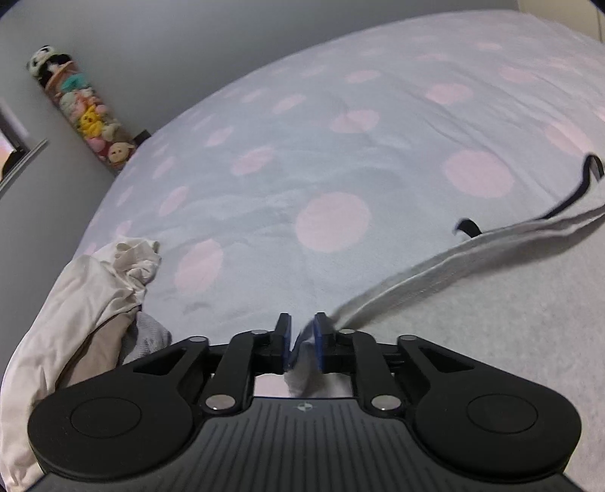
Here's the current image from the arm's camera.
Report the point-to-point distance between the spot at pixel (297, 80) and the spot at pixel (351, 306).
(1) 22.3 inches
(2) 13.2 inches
1
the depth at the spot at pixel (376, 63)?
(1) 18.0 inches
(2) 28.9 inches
1
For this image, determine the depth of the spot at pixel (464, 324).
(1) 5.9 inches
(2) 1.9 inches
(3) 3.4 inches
1
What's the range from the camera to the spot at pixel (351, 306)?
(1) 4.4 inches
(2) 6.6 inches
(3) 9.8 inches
2
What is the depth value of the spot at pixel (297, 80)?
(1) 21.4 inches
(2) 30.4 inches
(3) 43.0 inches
1
